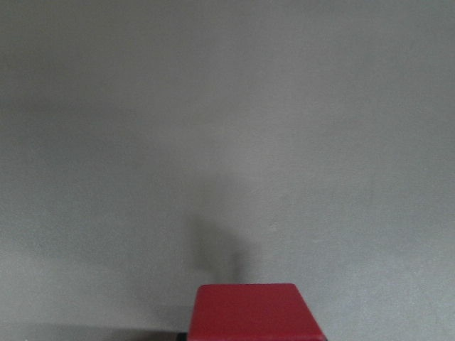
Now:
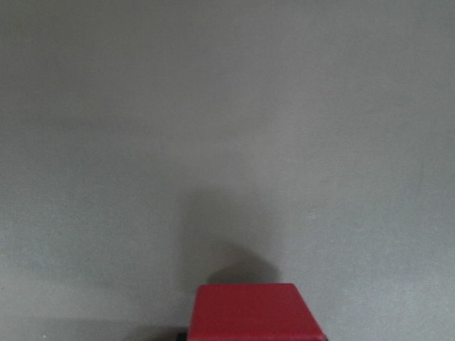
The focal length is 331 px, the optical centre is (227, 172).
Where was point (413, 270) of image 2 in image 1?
[366, 277]
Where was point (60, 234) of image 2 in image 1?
[41, 246]
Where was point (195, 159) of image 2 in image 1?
[166, 177]
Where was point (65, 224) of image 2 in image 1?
[45, 237]
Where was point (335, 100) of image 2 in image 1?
[293, 124]
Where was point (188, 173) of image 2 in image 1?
[159, 190]
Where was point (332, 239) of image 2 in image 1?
[291, 250]
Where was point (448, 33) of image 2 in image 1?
[394, 63]
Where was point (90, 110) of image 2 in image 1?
[69, 133]
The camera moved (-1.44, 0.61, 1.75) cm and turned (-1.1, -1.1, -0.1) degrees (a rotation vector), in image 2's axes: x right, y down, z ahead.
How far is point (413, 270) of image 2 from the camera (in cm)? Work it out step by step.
Same point in image 1: (366, 277)
Lens distortion: small
With the camera's turn undone = (366, 277) rotated by (1.1, 1.1, 0.1) degrees = (373, 271)
Shift in x = 373 - 413 = -40 px
Pixels from centre = 373 - 227 = 146 px
Depth = (focal length * move right - pixels from centre * move ahead) / shift = (331 * (-1.44) - 146 * 1.75) / (-40) = (-476.64 - 255.5) / (-40) = -732.14 / (-40) = 18.3 cm
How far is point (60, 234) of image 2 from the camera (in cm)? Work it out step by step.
Same point in image 1: (41, 246)
Lens distortion: small
With the camera's turn undone = (41, 246) rotated by (1.1, 1.1, 0.1) degrees = (50, 238)
Shift in x = 50 - 60 = -10 px
Pixels from centre = 50 - 227 = -177 px
Depth = (focal length * move right - pixels from centre * move ahead) / shift = (331 * (-1.44) - (-177) * 1.75) / (-10) = (-476.64 - (-309.75)) / (-10) = -166.89 / (-10) = 16.7 cm
